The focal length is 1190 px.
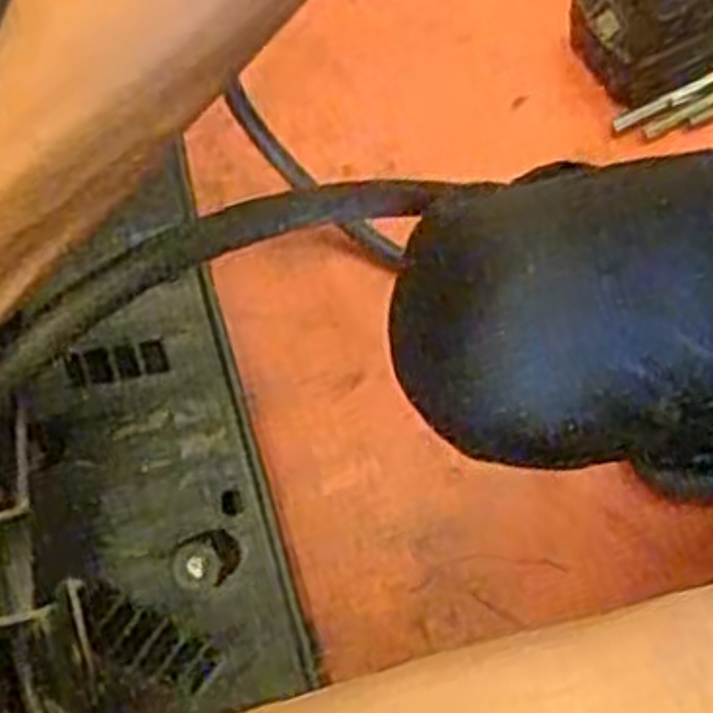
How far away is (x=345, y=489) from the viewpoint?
741 millimetres

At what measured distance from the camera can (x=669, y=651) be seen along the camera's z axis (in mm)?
213

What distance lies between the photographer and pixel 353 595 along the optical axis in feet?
2.322

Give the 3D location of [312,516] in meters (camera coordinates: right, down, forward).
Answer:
(-0.027, 0.099, 0.731)

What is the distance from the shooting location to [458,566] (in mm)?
719

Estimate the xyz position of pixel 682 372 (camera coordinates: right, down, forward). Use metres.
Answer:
(0.116, 0.006, 0.421)

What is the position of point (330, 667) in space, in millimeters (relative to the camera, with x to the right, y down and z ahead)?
(-15, 181, 680)

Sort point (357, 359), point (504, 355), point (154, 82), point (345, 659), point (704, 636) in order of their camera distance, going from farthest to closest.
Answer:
1. point (357, 359)
2. point (345, 659)
3. point (504, 355)
4. point (154, 82)
5. point (704, 636)

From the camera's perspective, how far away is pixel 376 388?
766 mm

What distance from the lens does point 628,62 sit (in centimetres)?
80.9

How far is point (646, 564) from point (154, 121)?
1.605 ft

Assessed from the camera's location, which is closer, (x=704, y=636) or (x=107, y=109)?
(x=704, y=636)

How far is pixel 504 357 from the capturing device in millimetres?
434

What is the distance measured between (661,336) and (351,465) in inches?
13.85

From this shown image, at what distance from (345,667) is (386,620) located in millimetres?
39

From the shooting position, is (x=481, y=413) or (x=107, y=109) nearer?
(x=107, y=109)

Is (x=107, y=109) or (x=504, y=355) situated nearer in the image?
(x=107, y=109)

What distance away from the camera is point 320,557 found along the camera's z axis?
71.9 centimetres

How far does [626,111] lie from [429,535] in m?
0.327

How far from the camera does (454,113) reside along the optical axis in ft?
2.788

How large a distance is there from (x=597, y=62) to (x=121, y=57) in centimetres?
56.7

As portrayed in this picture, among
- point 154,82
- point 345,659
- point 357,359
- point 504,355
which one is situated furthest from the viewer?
point 357,359

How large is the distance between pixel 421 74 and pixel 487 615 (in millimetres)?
380
